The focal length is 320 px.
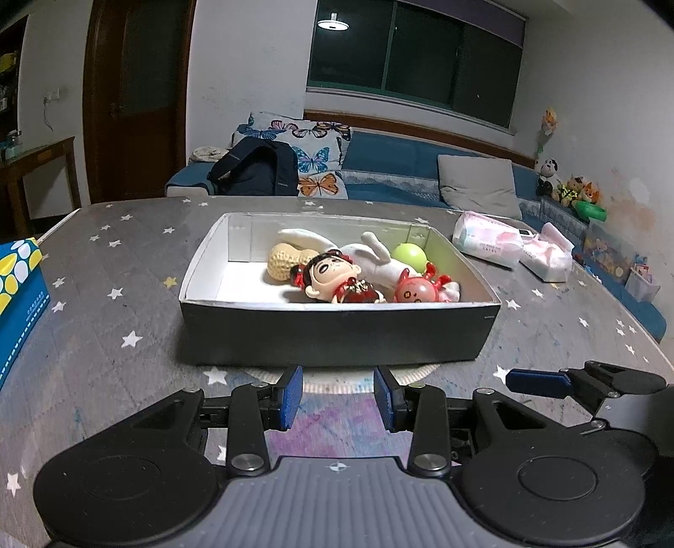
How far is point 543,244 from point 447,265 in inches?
11.66

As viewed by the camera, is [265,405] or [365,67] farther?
[365,67]

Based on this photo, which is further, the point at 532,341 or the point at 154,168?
the point at 154,168

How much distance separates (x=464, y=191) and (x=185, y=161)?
189.0 centimetres

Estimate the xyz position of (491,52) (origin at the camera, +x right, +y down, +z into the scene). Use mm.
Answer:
(1480, -2376, 2085)

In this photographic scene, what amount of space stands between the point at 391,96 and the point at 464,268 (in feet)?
8.600

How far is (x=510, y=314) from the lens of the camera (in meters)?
0.386

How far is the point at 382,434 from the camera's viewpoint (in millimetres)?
228

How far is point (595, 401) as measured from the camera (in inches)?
5.25

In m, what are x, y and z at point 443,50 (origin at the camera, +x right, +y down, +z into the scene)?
(0.958, -2.260, 2.101)

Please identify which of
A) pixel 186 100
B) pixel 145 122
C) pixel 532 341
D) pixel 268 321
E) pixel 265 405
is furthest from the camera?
pixel 145 122

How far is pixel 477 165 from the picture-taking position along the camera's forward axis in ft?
6.099

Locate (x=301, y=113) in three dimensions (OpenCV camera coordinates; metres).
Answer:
(-0.250, -1.199, 1.790)

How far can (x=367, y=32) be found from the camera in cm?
195.6

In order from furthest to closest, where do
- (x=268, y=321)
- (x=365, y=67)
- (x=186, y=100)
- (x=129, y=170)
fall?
(x=365, y=67) > (x=129, y=170) > (x=186, y=100) > (x=268, y=321)

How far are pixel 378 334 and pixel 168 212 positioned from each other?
500 millimetres

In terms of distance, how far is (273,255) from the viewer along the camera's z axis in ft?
1.162

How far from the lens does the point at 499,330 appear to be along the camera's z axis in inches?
13.87

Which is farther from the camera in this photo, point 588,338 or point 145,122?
point 145,122

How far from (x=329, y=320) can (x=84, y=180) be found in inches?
100.97

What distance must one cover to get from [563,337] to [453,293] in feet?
0.656

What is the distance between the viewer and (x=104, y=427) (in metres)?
0.184

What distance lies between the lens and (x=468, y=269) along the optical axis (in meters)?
0.328
